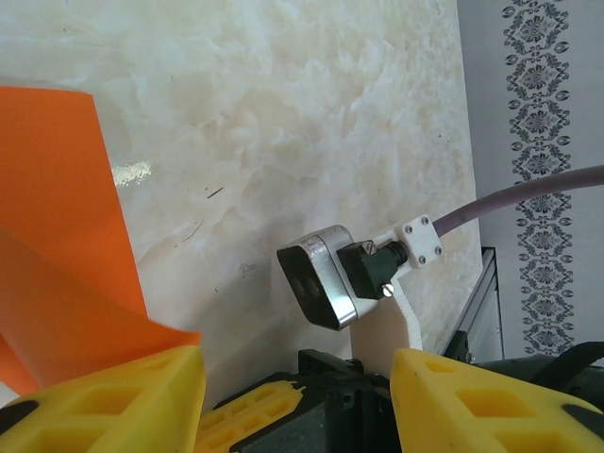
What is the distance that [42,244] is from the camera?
113mm

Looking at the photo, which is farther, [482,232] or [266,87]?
[482,232]

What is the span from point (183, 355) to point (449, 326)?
41.2 cm

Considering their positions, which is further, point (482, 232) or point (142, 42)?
point (482, 232)

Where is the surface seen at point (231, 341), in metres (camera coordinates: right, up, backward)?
(-0.030, -0.053, -0.176)

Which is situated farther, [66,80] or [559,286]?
[559,286]

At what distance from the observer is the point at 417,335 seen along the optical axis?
141 millimetres

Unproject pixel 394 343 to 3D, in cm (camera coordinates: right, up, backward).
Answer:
(3.9, -4.4, -14.5)

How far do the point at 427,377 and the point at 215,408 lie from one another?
12.0 centimetres

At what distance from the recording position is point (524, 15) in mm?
474

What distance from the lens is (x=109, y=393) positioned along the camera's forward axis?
0.071 metres

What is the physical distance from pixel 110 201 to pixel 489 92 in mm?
546

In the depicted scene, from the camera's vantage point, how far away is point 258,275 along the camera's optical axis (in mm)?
190

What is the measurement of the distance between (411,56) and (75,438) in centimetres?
36.8

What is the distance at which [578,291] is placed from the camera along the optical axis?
1.857ft

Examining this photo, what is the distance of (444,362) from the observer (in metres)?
0.080

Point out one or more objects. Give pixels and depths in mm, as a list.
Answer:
- paper (66, 236): 118 mm

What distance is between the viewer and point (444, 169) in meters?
0.410
